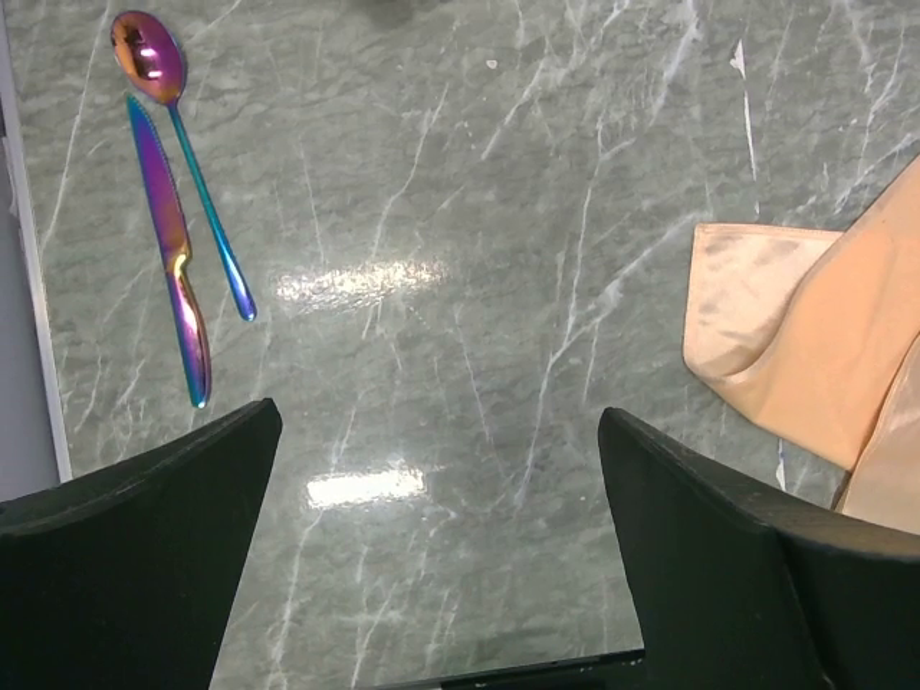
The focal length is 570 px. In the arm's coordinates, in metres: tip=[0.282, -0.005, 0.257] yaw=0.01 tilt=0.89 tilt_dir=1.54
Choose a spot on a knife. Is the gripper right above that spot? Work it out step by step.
Knife: pixel (167, 216)
Going straight down, the gripper lands at: (432, 375)
Offset right in the picture ≈ -0.182 m
Offset up in the picture ≈ 0.107 m
Picture right, in the arm's axes = (cos(yaw), sin(yaw)) = (cos(0.01), sin(0.01)) = (1.000, 0.010)
Picture up, in the arm's axes = (-sin(yaw), cos(yaw)) = (-0.010, 1.000)
Move = offset right · picture right + offset up · picture up = -0.182 · (1.000, 0.010) + 0.107 · (-0.010, 1.000) = (-0.183, 0.105) m
New position = tip + move = (0.282, -0.005) + (-0.183, 0.105) = (0.099, 0.100) m
Distance to move = √((-0.183)² + 0.105²) = 0.211 m
Lined up (within 0.02 m)? 0.211 ≥ 0.02, so no
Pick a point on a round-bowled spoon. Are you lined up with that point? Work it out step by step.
Round-bowled spoon: pixel (148, 53)
Going straight down, the gripper lands at: (432, 375)
Offset right in the picture ≈ -0.185 m
Offset up in the picture ≈ 0.206 m
Picture right, in the arm's axes = (cos(yaw), sin(yaw)) = (cos(0.01), sin(0.01)) = (1.000, 0.010)
Picture up, in the arm's axes = (-sin(yaw), cos(yaw)) = (-0.010, 1.000)
Move = offset right · picture right + offset up · picture up = -0.185 · (1.000, 0.010) + 0.206 · (-0.010, 1.000) = (-0.187, 0.204) m
New position = tip + move = (0.282, -0.005) + (-0.187, 0.204) = (0.095, 0.199) m
Distance to move = √((-0.187)² + 0.204²) = 0.277 m
Lined up (within 0.02 m)? 0.277 ≥ 0.02, so no
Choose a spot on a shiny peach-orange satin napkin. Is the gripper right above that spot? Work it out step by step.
Shiny peach-orange satin napkin: pixel (802, 324)
Going straight down, the gripper lands at: (432, 375)
Offset right in the picture ≈ 0.268 m
Offset up in the picture ≈ 0.040 m
Picture right, in the arm's axes = (cos(yaw), sin(yaw)) = (cos(0.01), sin(0.01)) = (1.000, 0.010)
Picture up, in the arm's axes = (-sin(yaw), cos(yaw)) = (-0.010, 1.000)
Move = offset right · picture right + offset up · picture up = 0.268 · (1.000, 0.010) + 0.040 · (-0.010, 1.000) = (0.268, 0.043) m
New position = tip + move = (0.282, -0.005) + (0.268, 0.043) = (0.550, 0.038) m
Distance to move = √(0.268² + 0.043²) = 0.271 m
Lined up (within 0.02 m)? 0.271 ≥ 0.02, so no
